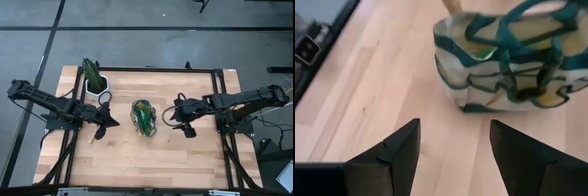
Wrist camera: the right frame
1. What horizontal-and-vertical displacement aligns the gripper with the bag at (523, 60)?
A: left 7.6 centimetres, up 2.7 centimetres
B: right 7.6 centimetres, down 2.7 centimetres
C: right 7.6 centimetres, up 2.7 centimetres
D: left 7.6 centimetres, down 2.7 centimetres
C
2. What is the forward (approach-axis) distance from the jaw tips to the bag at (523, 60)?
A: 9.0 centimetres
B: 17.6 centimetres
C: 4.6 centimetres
A
